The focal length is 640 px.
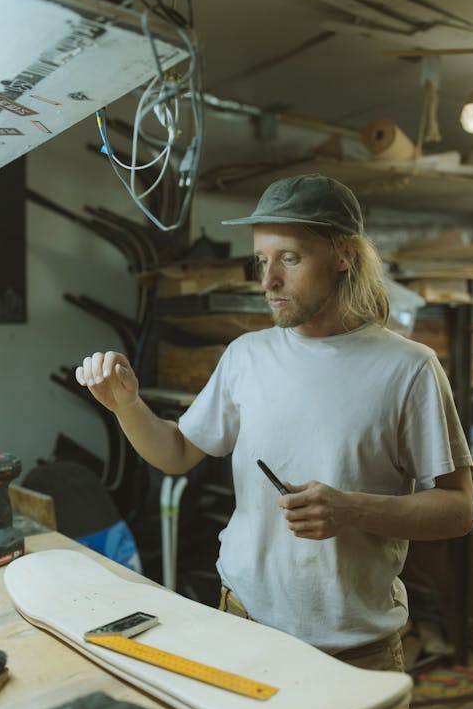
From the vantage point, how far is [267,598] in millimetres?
1396

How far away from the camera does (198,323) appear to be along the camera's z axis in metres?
3.08

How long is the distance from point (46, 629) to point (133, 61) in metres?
1.04

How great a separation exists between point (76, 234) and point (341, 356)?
2340 millimetres

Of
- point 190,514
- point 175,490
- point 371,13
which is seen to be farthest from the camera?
point 190,514

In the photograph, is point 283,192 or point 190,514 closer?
point 283,192

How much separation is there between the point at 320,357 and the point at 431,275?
1976mm

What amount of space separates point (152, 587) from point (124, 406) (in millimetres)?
411

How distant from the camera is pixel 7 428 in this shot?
3232 millimetres

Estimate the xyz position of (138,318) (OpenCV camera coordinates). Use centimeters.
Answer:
(-52, -19, 338)

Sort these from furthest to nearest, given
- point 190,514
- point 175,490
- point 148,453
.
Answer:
point 190,514
point 175,490
point 148,453

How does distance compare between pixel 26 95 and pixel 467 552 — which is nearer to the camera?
pixel 26 95

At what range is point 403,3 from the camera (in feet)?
7.03

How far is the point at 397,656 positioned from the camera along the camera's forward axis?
139 centimetres

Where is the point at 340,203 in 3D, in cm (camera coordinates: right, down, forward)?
(24, -34, 147)

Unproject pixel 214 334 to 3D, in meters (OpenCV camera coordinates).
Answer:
(-0.11, -0.10, 3.19)

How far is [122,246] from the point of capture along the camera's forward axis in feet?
10.9

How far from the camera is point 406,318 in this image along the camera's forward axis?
3.07 metres

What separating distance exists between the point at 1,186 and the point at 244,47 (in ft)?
4.34

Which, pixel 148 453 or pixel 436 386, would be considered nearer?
pixel 436 386

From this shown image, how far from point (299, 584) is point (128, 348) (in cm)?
229

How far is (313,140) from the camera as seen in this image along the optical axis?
163 inches

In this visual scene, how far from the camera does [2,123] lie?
122 centimetres
